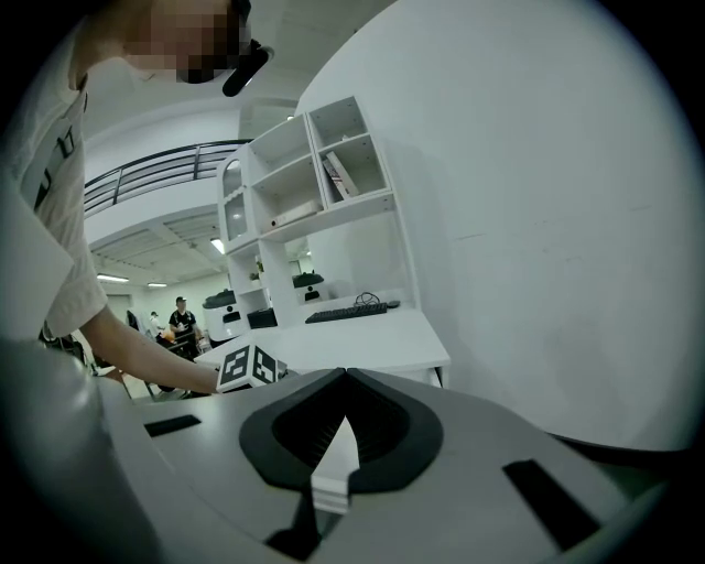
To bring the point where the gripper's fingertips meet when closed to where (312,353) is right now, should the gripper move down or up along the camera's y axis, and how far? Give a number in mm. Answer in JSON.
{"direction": "down", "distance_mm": 157}

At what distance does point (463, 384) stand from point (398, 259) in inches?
32.90

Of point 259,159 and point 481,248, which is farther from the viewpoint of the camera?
point 259,159

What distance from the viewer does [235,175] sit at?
79.7cm

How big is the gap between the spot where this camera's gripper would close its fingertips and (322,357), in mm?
388

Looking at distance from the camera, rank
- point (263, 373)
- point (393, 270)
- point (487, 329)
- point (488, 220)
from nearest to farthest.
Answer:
1. point (263, 373)
2. point (488, 220)
3. point (487, 329)
4. point (393, 270)

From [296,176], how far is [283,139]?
1.052 feet

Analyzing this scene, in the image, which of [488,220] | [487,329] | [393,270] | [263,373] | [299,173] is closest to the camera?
[263,373]

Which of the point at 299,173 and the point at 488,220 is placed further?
the point at 299,173

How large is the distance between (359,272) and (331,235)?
1.716 ft

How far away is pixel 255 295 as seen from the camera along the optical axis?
102.0 cm

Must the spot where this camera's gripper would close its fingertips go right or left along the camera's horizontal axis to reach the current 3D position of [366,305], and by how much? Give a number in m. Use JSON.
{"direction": "right", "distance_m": 0.105}

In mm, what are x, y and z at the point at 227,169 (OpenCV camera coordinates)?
(-768, -754, 804)

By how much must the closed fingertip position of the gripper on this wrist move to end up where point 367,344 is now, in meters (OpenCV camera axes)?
(0.066, 0.120, 0.379)

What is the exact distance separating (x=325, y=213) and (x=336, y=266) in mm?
949

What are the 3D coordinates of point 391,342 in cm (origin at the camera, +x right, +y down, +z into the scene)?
(12.7, 16.0, 46.1)

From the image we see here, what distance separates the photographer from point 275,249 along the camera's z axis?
92.6cm

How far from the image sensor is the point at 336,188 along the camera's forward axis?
2.370 ft

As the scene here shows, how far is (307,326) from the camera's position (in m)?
0.808

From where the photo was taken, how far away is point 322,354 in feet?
1.572

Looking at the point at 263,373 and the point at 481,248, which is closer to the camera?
the point at 263,373

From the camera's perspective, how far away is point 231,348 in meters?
0.668

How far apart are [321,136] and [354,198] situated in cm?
54.2

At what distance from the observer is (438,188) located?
681 millimetres

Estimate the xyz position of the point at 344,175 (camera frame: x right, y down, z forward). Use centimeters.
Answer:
(-1.5, -49.4, 66.6)

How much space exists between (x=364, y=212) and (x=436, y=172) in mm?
414

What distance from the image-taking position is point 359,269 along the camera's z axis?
1.362 meters
